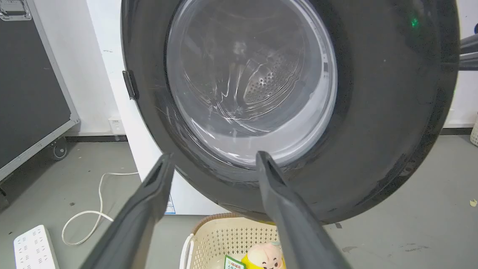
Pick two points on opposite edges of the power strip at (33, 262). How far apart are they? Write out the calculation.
Real size ≈ 11.1 cm
Edges: (16, 268), (55, 256)
Apparent size = sqrt((55 - 16)^2 + (268 - 256)^2) = 41 px
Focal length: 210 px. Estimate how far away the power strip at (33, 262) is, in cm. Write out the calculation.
Depth = focal length * real size / apparent size = 210 * 11.1 / 41 = 56.9 cm
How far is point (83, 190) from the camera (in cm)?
86.8
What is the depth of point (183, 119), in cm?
47.9
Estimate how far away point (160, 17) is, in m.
0.38
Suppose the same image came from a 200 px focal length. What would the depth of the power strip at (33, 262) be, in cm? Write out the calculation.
Depth = focal length * real size / apparent size = 200 * 11.1 / 41 = 54.1 cm
